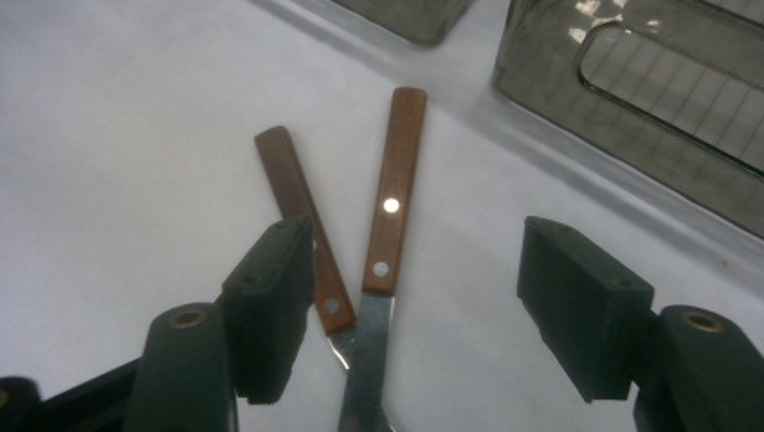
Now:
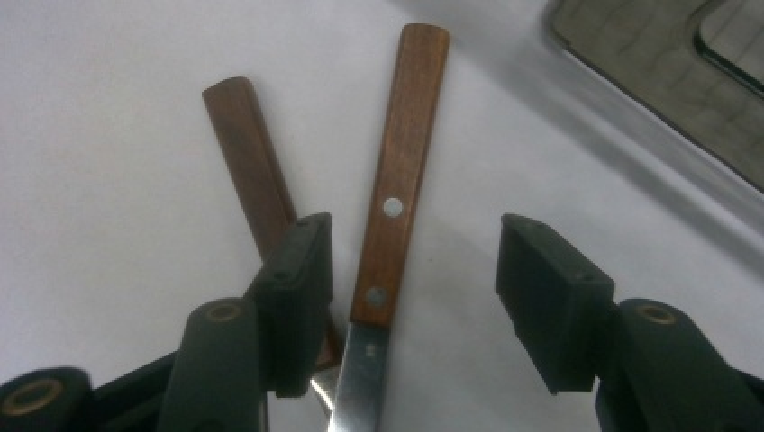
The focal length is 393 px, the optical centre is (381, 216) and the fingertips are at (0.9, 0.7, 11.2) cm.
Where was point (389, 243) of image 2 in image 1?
[390, 231]
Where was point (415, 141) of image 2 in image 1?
[405, 161]
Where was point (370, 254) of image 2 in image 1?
[375, 240]
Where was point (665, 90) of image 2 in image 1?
[581, 120]
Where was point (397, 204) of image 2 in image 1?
[394, 203]
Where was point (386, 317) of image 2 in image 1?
[390, 285]
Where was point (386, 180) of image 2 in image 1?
[385, 188]
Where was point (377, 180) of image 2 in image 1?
[379, 189]
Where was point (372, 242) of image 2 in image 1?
[376, 231]
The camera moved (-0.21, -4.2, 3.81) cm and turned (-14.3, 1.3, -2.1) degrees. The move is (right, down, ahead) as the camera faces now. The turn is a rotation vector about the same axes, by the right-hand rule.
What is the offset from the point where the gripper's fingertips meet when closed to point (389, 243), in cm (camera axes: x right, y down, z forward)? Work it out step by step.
Same point in image 1: (390, 231)
Lens distortion: small
With the camera's turn undone = (390, 231) rotated by (14.3, -1.3, 2.1) degrees = (382, 132)
Disparity in y = 132 − 243 = -111 px
Pixels from centre = 132 − 216 = -84 px
Depth = (focal length × move down − pixels from centre × move ahead) ÷ disparity = (393 × (-4.2) − (-84) × 3.81) ÷ (-111) = (-1650.6 − (-320.04)) ÷ (-111) = -1330.56 ÷ (-111) = 12.0 cm
Right of the camera = (x − centre x) × depth ÷ focal length = (389 − 381) × 12.0 ÷ 393 = 0.2 cm
Down from the camera = (y − centre y) × depth ÷ focal length = (243 − 216) × 12.0 ÷ 393 = 0.8 cm
Offset = (right, down, depth) − fingertips = (0.2, 0.8, 12.0) − (0.9, 0.7, 11.2) = (-0.7, 0.1, 0.8) cm
Would the fingertips close on that exact spot? maybe
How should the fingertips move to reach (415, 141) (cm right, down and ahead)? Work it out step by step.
Same point in image 1: (405, 161)
Lens distortion: small
With the camera's turn undone = (405, 161) rotated by (14.3, -1.3, 2.1) degrees = (401, 56)
Disparity in y = 56 − 141 = -85 px
Pixels from centre = 56 − 216 = -160 px
Depth = (focal length × move down − pixels from centre × move ahead) ÷ disparity = (393 × (-4.2) − (-160) × 3.81) ÷ (-85) = (-1650.6 − (-609.6)) ÷ (-85) = -1041 ÷ (-85) = 12.2 cm
Right of the camera = (x − centre x) × depth ÷ focal length = (415 − 381) × 12.2 ÷ 393 = 1.1 cm
Down from the camera = (y − centre y) × depth ÷ focal length = (141 − 216) × 12.2 ÷ 393 = -2.3 cm
Offset = (right, down, depth) − fingertips = (1.1, -2.3, 12.2) − (0.9, 0.7, 11.2) = (0.2, -3.0, 1.0) cm
Would the fingertips close on that exact spot? no
